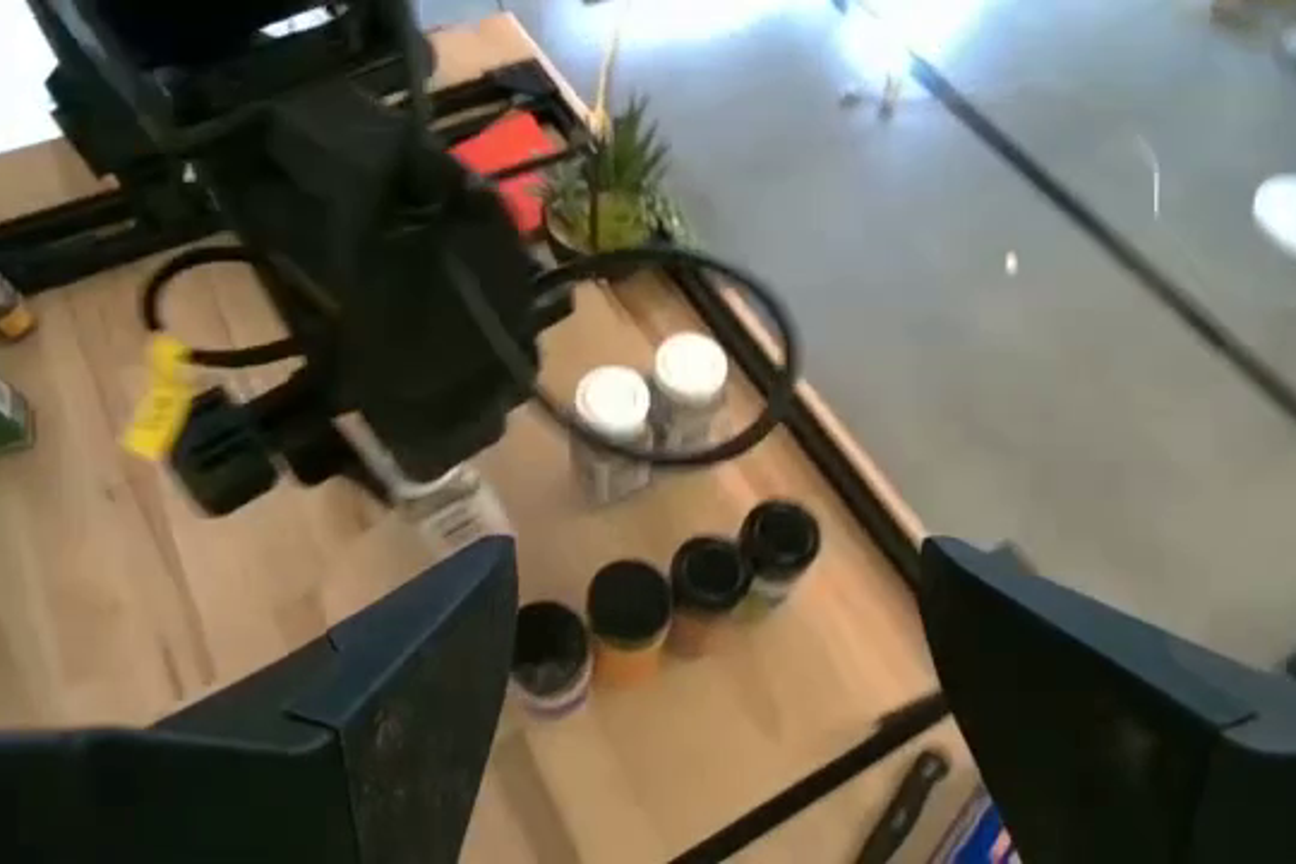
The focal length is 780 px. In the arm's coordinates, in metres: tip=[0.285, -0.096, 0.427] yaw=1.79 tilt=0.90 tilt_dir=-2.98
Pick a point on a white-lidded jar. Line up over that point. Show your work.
White-lidded jar: at (690, 375)
Where the gripper would land: (623, 820)
Gap right in the picture ≈ 0.033 m
Gap up in the picture ≈ 0.235 m
Picture right, in the arm's axes = (cos(yaw), sin(yaw)) = (cos(1.79), sin(1.79)) = (-0.217, 0.976)
Picture up, in the arm's axes = (-sin(yaw), cos(yaw)) = (-0.976, -0.217)
Move = gap right * picture right + gap up * picture up = 0.033 * (-0.217, 0.976) + 0.235 * (-0.976, -0.217) = (-0.237, -0.019) m
Target = tip + move = (0.285, -0.096) + (-0.237, -0.019) = (0.048, -0.115) m
Length of the move = sqrt((-0.237)^2 + (-0.019)^2) = 0.238 m
Lined up before moving (within 0.02 m)? 0.238 >= 0.02, so no
